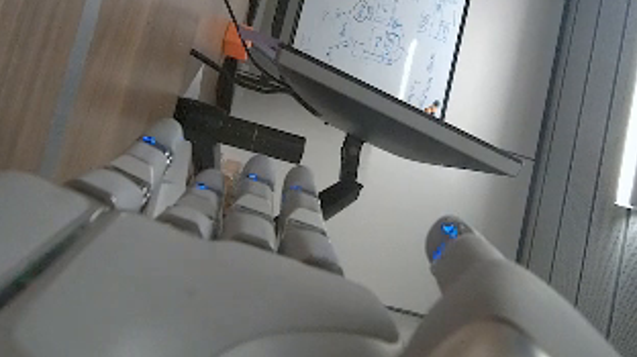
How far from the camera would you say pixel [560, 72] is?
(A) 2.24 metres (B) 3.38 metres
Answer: (A)
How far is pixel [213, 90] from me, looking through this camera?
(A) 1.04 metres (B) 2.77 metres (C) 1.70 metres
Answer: (A)
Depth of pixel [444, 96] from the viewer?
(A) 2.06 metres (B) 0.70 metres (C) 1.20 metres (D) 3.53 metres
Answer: (A)
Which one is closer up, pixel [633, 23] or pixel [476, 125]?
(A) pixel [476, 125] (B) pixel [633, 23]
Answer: (B)
